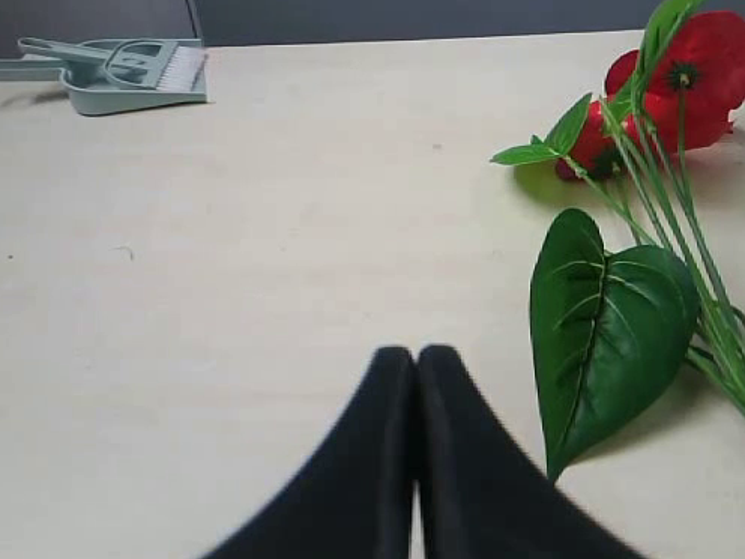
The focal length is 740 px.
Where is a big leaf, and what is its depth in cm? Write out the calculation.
Location: (604, 320)
Edge pixels: (530, 332), (670, 384)
Size in pixels = sqrt((670 - 530)^2 + (384 - 332)^2) = 149 px
True size: about 6.0 cm
Distance = focal length * true size / size in pixels = 740 * 6.0 / 149 = 29.8 cm
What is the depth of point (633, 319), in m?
0.311
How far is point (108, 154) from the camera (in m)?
0.520
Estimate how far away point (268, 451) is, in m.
0.311
